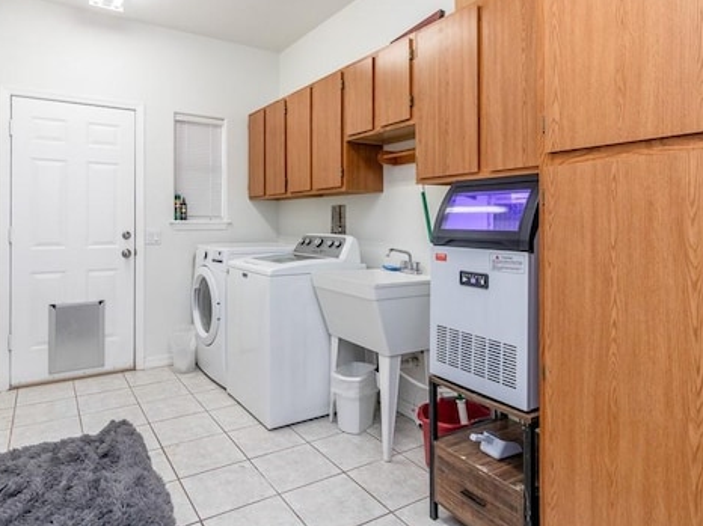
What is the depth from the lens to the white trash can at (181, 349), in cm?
386.0
